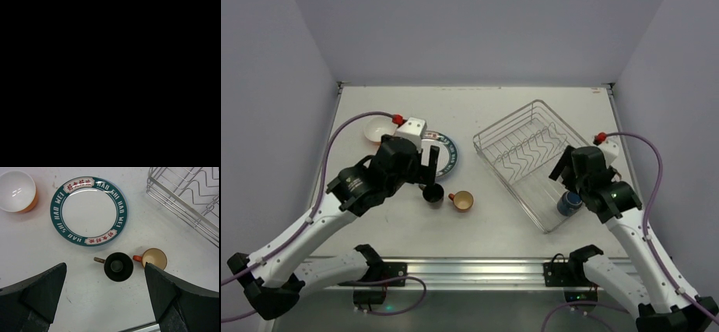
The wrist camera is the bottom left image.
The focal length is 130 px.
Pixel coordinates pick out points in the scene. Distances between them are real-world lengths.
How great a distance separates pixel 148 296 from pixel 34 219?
40.7 centimetres

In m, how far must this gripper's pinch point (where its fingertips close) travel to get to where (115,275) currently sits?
0.212

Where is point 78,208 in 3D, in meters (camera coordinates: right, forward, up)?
(-0.092, 0.368, 0.117)

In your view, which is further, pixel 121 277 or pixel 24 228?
pixel 24 228

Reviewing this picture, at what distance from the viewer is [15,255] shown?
39.0 cm

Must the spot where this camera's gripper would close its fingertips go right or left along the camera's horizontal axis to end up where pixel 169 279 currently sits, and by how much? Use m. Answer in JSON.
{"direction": "right", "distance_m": 0.050}

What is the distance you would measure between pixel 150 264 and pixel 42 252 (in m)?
0.352

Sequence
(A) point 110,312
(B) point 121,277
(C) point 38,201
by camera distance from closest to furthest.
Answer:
(B) point 121,277
(A) point 110,312
(C) point 38,201

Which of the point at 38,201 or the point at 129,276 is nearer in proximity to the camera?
the point at 129,276

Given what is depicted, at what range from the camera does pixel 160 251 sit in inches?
13.28

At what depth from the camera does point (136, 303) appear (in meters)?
0.379

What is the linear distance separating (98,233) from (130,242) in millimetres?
100

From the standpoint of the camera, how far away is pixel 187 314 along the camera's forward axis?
69mm

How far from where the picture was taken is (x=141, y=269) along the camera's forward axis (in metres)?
0.388

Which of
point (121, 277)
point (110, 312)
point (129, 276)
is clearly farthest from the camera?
point (110, 312)

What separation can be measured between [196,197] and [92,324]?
1.600 ft

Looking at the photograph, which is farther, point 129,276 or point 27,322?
point 129,276

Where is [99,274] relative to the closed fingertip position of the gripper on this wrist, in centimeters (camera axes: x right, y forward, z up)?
(-2.6, 23.8, -4.4)

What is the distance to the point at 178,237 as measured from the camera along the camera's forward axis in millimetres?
396

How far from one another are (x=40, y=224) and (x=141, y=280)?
0.342m

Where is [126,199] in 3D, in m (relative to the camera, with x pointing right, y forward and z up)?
(0.044, 0.405, 0.155)

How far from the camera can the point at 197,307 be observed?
0.198ft

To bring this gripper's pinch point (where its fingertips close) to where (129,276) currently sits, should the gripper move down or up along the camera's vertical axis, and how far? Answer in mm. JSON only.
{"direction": "down", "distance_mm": 34}

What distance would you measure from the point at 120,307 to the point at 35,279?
1.063ft

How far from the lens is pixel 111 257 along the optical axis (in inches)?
12.89

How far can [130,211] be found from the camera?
40.2 cm

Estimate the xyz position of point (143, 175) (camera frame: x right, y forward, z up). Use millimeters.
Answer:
(99, 412, 234)
